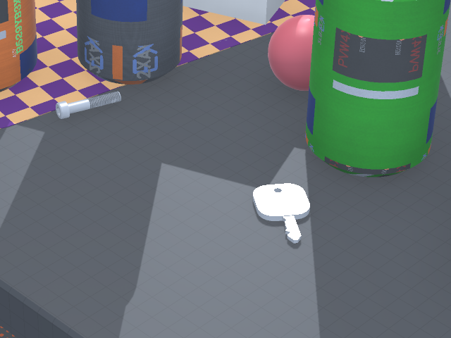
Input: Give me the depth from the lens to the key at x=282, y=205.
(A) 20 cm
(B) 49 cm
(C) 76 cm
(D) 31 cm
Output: C
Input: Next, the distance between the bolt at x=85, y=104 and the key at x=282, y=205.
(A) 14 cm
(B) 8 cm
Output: A
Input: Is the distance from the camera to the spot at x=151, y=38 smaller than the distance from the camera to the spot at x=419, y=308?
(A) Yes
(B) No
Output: B
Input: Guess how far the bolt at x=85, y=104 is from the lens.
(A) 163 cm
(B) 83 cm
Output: B
